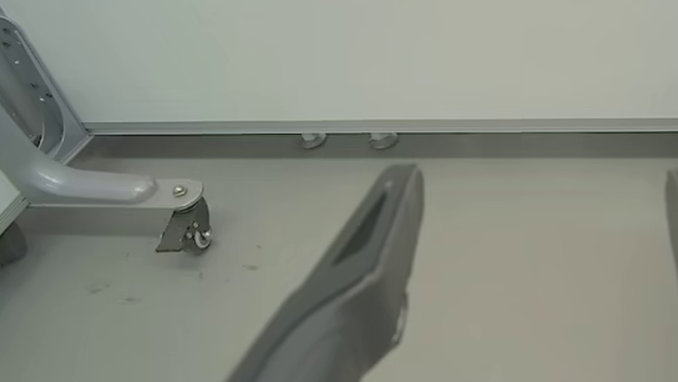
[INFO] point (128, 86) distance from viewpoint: 85.2 cm
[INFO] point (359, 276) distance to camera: 8.9 cm
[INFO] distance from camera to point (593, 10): 57.7 cm
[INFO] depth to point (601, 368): 53.9 cm
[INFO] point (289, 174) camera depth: 86.7 cm
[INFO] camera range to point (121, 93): 86.3 cm
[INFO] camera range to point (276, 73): 76.7 cm
